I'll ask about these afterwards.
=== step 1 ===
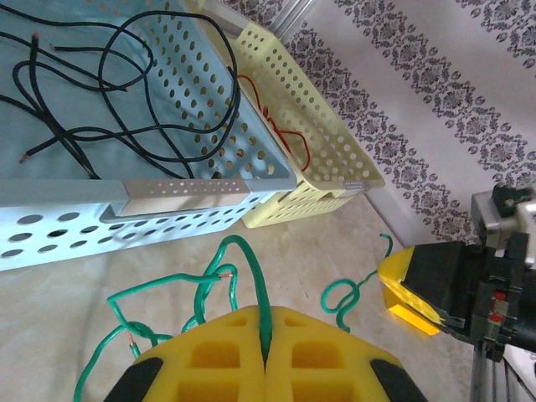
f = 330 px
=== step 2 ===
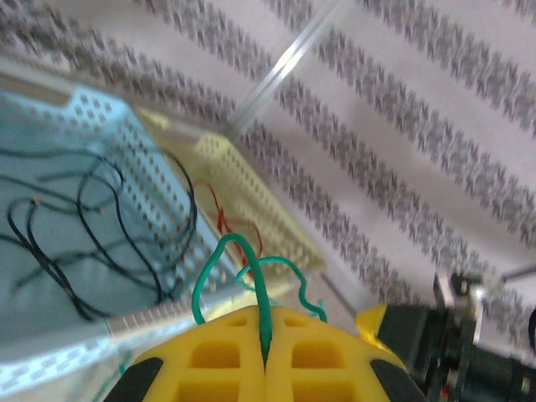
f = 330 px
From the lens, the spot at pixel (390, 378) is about 6 cm away.
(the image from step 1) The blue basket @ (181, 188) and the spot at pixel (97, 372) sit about 10 cm from each other.
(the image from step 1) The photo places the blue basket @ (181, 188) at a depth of 16 cm.
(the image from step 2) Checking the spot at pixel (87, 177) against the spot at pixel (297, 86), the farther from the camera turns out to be the spot at pixel (297, 86).
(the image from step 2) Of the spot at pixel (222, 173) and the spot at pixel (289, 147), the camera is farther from the spot at pixel (289, 147).
